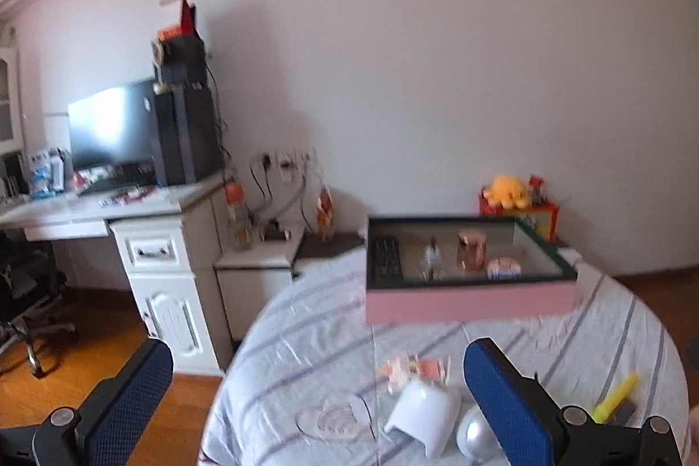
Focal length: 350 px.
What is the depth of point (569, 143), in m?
1.324
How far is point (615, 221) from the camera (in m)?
1.413
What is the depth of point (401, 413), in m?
0.247
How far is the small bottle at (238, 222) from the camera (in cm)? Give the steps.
Physical size ≈ 27.1 cm
Edge pixels: (235, 182), (241, 250)
Size in pixels = √((241 − 235)² + (250 − 182)²) = 68 px
Distance = focal length × physical size ÷ size in pixels = 350 × 27.1 ÷ 68 = 139.5 cm
